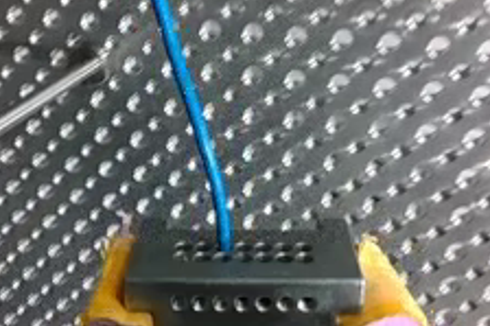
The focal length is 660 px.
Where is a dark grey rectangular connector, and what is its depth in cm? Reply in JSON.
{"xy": [272, 287], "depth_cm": 11.0}
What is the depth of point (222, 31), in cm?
29.9
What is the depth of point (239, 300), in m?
0.11
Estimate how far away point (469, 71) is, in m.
0.28
